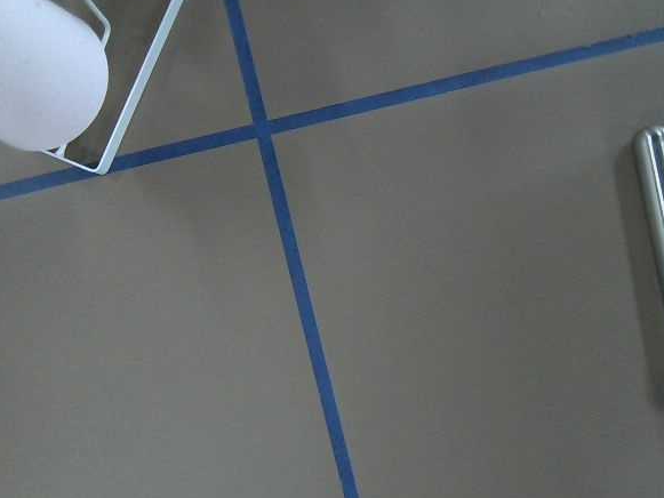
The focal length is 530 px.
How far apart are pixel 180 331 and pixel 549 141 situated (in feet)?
0.953

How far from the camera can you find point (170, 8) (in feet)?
1.190

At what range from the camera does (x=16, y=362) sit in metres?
0.368

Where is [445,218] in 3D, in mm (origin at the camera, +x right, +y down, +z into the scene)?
(79, -21, 372)

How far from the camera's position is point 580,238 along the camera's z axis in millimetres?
373

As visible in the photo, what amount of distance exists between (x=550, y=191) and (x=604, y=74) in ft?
0.297

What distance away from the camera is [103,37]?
36.0 centimetres

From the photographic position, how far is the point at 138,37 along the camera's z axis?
0.366 meters

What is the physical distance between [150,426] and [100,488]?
0.183 feet

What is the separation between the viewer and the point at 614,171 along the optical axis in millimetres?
373

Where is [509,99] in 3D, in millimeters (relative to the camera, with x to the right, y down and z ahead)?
(124, -104, 371)

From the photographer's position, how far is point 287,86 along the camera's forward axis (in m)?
0.369

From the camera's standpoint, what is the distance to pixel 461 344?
0.373 m

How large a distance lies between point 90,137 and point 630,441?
436mm

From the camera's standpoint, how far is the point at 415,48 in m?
0.370

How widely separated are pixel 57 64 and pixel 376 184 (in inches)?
8.00

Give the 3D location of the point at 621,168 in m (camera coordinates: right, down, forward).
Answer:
(0.205, -0.057, 0.373)

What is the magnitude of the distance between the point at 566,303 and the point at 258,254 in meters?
0.220
